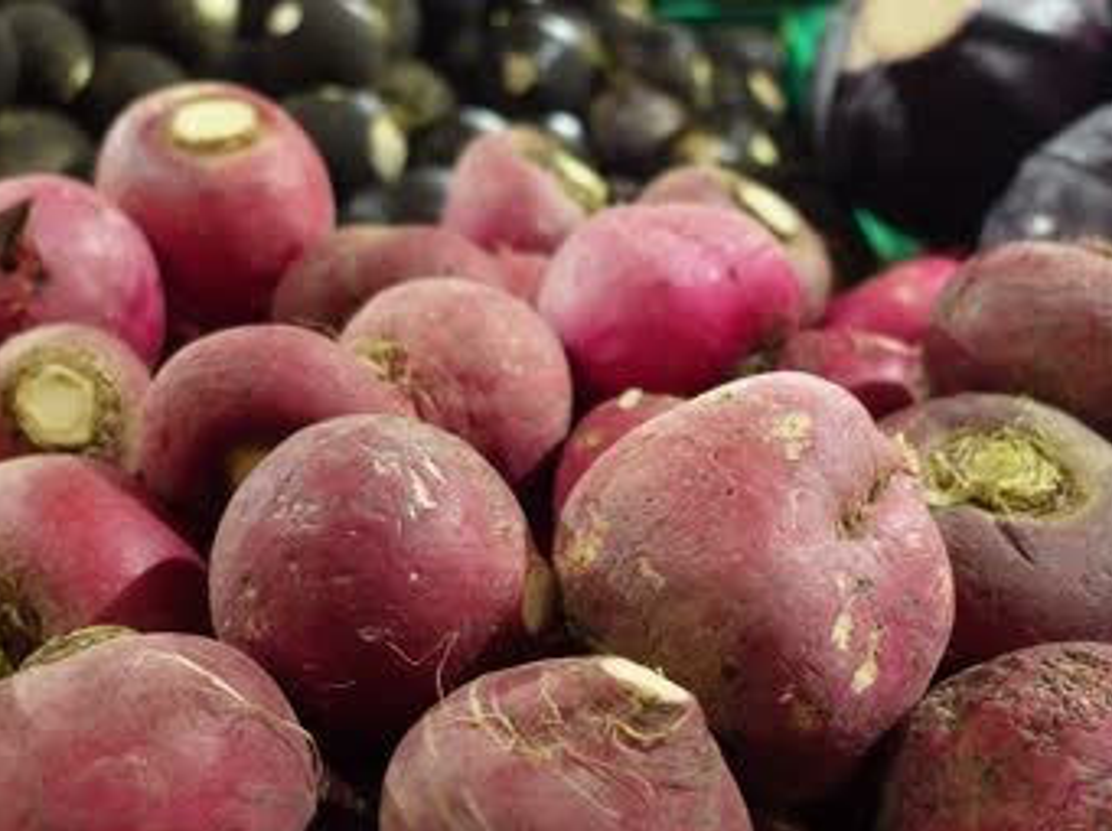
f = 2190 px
- depth to the single round radish at (x=764, y=575): 50.8cm
- depth at the spot at pixel (x=27, y=11): 96.3cm
- the spot at pixel (x=1015, y=288) z distance from camera: 64.0cm
